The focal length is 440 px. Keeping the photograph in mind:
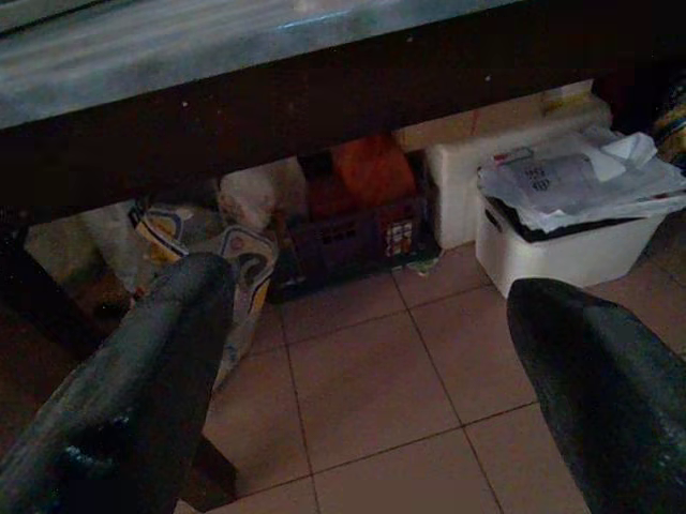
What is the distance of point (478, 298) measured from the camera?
38.04 inches

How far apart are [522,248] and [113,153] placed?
2.375 feet

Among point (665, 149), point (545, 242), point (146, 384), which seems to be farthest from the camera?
point (665, 149)

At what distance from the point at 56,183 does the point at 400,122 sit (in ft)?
0.724

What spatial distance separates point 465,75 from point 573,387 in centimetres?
24.3

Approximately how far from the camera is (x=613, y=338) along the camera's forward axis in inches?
2.73

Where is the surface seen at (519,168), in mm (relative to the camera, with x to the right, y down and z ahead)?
(332, -171, 835)

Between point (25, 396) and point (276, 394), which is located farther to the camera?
point (276, 394)

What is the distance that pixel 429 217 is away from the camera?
106.7 cm

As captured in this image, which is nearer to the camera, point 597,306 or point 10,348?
point 597,306

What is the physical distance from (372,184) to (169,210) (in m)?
0.411

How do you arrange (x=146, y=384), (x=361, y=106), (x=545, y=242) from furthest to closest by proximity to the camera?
(x=545, y=242) > (x=361, y=106) > (x=146, y=384)

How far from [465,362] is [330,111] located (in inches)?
28.25

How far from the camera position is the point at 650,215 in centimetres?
76.5

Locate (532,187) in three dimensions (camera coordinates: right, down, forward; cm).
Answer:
(34.0, -12.7, 79.5)

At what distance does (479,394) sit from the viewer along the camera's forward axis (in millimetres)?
825

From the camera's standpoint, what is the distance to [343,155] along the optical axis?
35.81 inches

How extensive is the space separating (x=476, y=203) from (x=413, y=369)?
1.307ft

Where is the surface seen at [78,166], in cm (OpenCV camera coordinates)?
(-15.8, -5.3, 25.2)

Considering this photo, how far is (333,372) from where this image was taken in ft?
2.935

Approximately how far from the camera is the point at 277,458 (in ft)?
2.607

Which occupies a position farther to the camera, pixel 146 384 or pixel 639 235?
pixel 639 235

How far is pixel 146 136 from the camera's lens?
0.810ft
